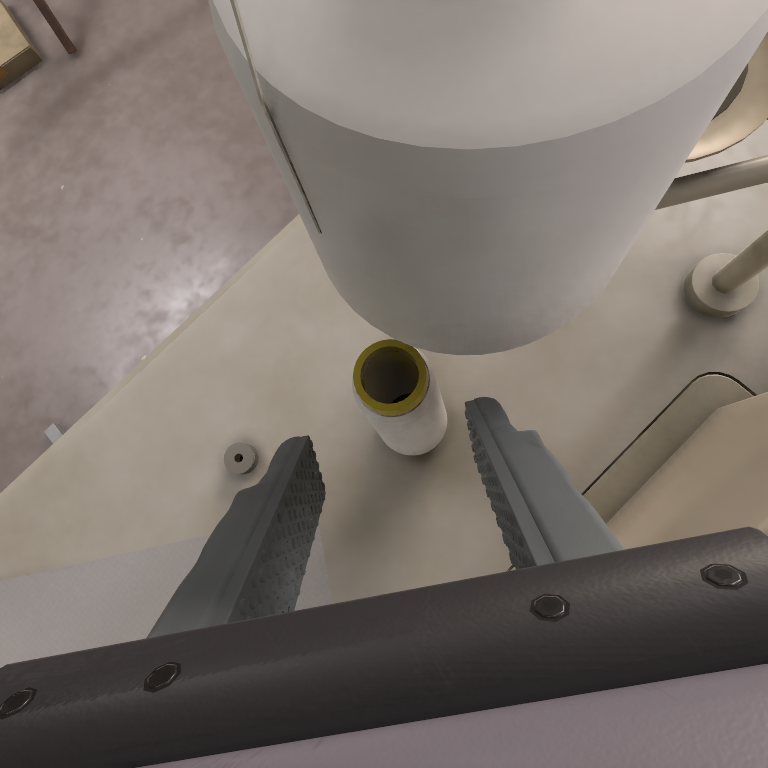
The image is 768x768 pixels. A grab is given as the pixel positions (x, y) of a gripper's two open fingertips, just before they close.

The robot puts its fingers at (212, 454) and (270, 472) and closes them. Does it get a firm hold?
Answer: Yes

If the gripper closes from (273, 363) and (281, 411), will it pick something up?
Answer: No

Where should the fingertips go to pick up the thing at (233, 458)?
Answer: [[235, 490], [250, 428]]

